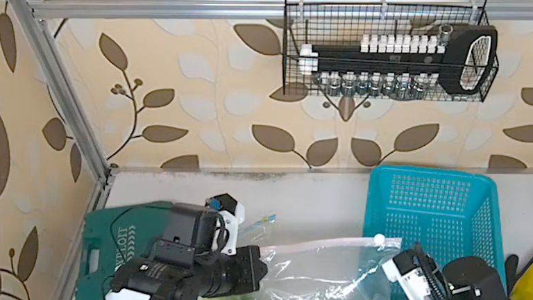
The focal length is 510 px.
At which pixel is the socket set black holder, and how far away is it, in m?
(461, 58), 0.849 m
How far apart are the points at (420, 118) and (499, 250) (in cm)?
36.2
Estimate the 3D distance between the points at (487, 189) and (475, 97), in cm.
23.0
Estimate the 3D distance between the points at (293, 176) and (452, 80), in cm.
47.1
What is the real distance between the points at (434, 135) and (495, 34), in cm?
38.6
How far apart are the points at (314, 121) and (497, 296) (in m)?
0.650
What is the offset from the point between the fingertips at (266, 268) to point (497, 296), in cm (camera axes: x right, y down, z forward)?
30.6, 1.9, -18.1
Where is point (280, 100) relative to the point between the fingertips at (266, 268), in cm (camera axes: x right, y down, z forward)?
0.5, -33.9, 28.9
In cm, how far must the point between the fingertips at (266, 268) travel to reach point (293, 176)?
44.6
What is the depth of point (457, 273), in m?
0.651
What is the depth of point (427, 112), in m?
1.139
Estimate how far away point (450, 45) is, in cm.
83.5
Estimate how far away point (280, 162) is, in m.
1.248
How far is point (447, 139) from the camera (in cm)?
119.4
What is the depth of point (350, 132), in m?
1.181
